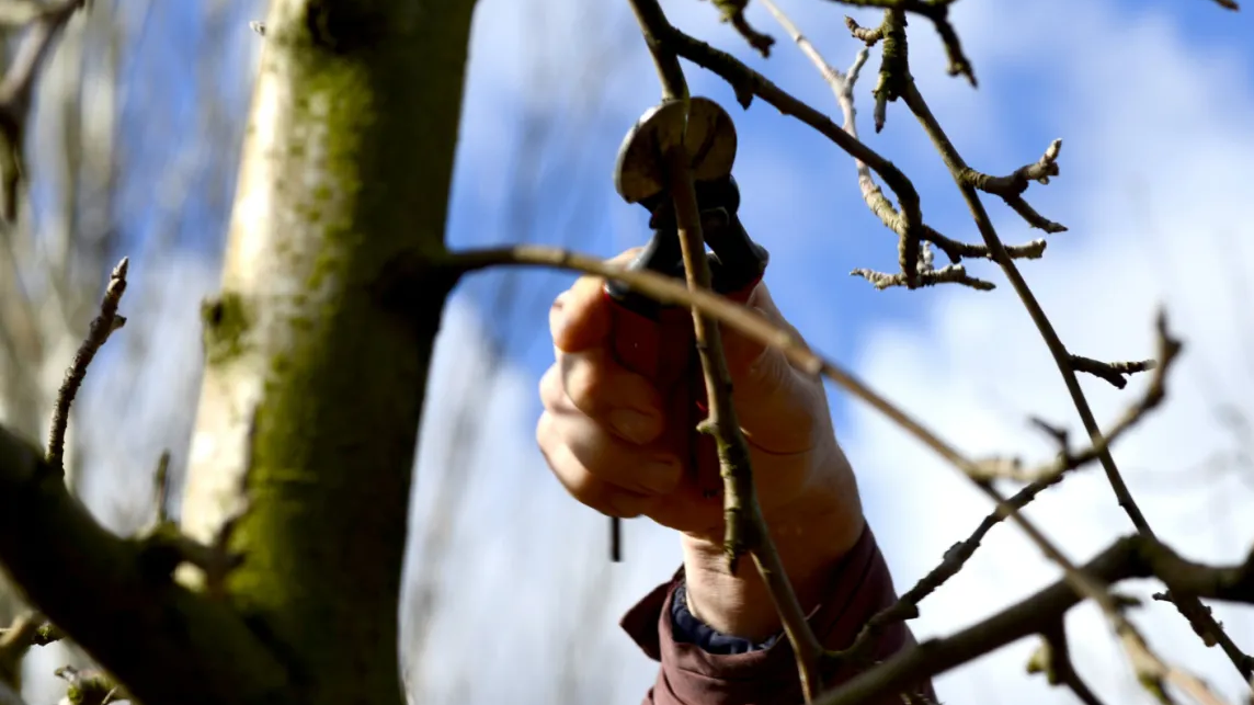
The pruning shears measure 5.2 cm across.
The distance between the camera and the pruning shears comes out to 82.6 cm.
